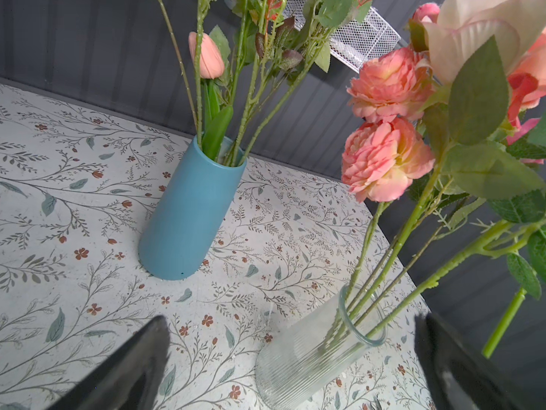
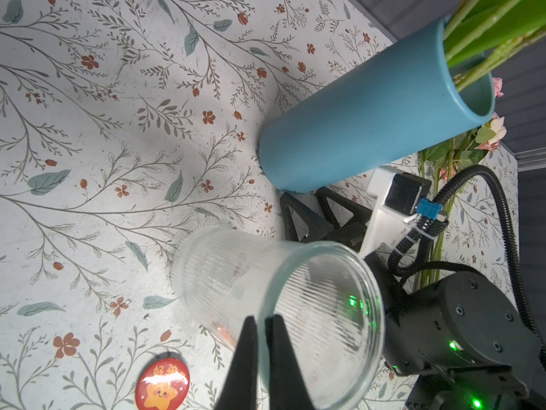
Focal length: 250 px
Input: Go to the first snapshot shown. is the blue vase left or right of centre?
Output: Left.
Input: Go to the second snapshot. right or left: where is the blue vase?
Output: Right.
